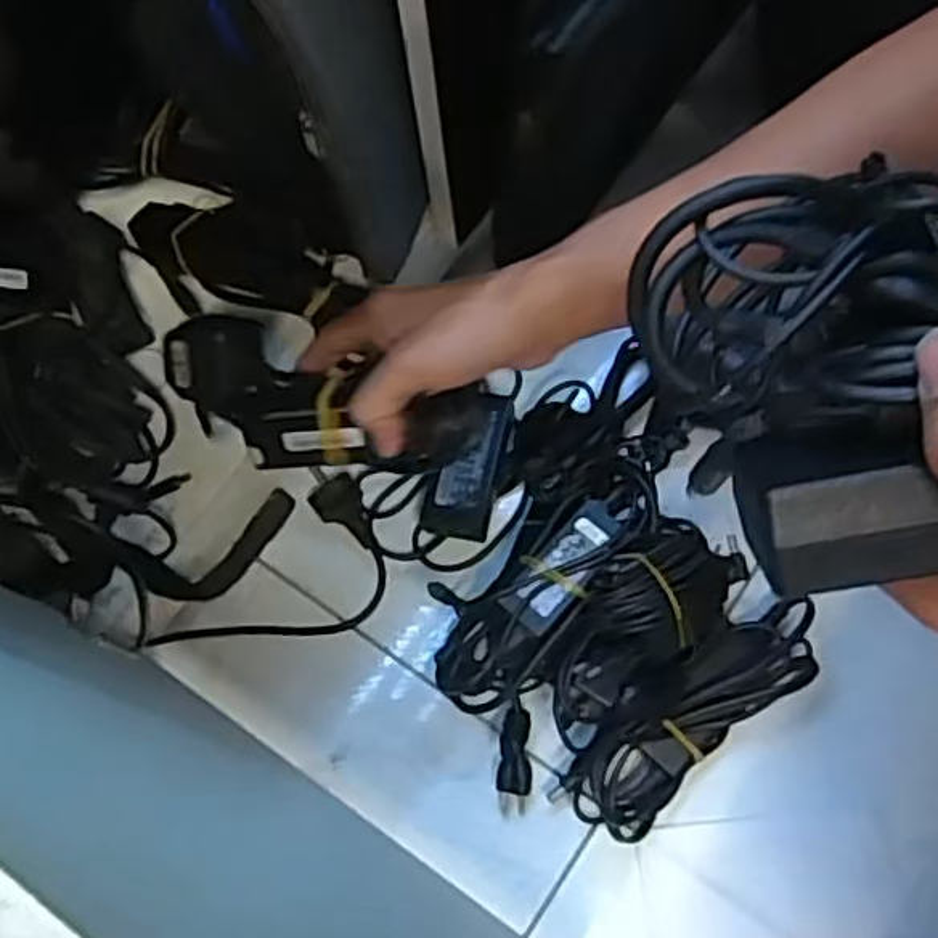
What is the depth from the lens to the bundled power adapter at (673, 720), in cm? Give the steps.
Edge pixels: (577, 817), (811, 599)
Physical size across the view ≈ 21.4 cm
Apparent size = √((811 − 577)² + (817 − 599)²) = 320 px
Focal length ≈ 1000 px
Distance = focal length × physical size ÷ apparent size = 1000 × 21.4 ÷ 320 = 66.9 cm
